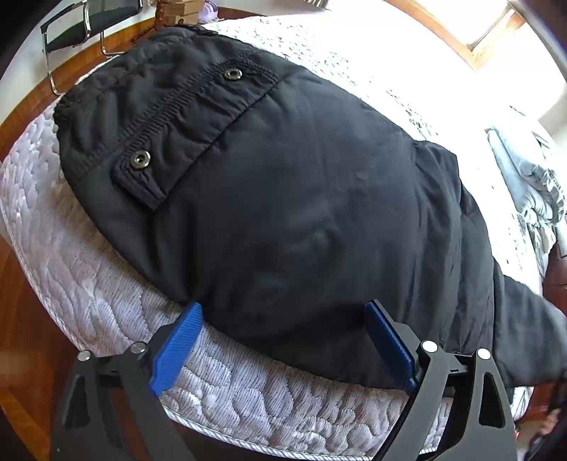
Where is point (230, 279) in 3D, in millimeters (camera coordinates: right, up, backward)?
(-28, -21, -112)

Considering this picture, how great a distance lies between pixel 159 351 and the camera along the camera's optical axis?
6.5 cm

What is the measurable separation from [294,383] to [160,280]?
10.9cm

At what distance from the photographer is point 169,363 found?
68 millimetres

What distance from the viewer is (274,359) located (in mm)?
125

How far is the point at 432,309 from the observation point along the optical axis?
0.452 ft

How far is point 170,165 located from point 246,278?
78 millimetres

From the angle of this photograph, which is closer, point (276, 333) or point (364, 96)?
point (276, 333)

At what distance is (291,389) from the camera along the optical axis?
4.86 inches

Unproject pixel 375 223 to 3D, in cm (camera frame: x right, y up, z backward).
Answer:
(6.0, 1.1, -13.2)

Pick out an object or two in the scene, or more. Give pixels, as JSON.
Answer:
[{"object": "chrome chair", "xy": [84, 25]}, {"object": "wooden floor", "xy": [21, 301]}, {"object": "white quilted mattress", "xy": [88, 283]}]

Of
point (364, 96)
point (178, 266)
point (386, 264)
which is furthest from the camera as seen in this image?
point (364, 96)

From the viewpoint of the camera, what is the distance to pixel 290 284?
11.6cm

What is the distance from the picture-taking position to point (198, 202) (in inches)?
4.32

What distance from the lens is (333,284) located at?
120 millimetres

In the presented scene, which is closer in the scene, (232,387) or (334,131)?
(232,387)

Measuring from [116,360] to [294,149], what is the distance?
5.55 inches

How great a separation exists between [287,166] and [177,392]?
0.502ft
